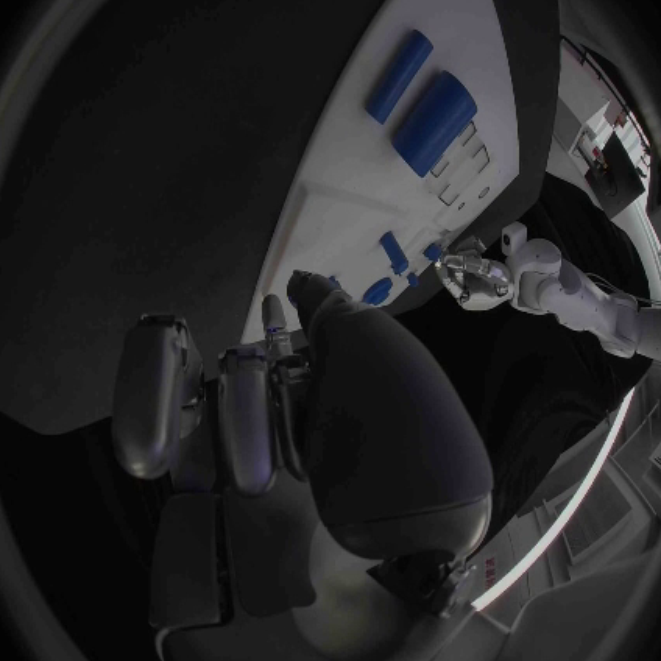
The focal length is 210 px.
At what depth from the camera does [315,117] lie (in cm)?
10.4

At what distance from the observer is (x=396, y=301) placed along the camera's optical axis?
0.60 m

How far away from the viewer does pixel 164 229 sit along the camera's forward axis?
10.6 cm

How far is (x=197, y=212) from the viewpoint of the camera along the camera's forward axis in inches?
4.45

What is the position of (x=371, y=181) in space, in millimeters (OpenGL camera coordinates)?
(35, 101, -159)

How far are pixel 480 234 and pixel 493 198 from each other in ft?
0.63

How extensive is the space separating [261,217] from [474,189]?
0.924ft

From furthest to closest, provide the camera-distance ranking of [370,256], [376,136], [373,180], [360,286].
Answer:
[360,286] > [370,256] > [373,180] > [376,136]

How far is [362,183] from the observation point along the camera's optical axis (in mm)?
156

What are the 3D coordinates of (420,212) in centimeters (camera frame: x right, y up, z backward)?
(11.2, 11.8, -23.3)

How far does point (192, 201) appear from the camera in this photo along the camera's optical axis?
10.5 centimetres

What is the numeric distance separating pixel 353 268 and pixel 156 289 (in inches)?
7.94

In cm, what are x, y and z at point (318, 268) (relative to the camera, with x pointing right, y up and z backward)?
(-1.1, 4.8, -20.2)

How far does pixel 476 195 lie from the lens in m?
0.24

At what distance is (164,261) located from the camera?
0.12 meters

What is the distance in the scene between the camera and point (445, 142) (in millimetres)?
110

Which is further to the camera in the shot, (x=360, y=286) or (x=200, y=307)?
(x=360, y=286)

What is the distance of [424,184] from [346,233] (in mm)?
103

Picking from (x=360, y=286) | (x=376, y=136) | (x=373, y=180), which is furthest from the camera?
(x=360, y=286)

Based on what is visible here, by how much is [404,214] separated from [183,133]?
0.21 metres

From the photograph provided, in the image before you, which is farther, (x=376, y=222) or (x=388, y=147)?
(x=376, y=222)

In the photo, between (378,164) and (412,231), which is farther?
(412,231)

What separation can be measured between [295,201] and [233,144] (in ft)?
0.18
